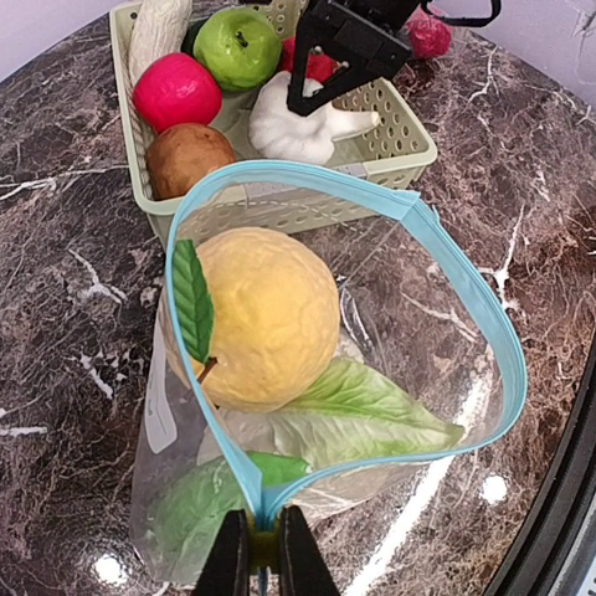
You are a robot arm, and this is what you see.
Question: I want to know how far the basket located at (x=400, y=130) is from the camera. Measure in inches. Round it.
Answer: 12 inches

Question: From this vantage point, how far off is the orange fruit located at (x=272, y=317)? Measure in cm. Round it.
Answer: 15 centimetres

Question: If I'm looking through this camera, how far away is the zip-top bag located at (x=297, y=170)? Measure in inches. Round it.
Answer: 6 inches

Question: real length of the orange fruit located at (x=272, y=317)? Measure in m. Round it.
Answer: 0.07 metres

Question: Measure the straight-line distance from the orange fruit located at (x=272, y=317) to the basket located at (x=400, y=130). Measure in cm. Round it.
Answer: 23 centimetres

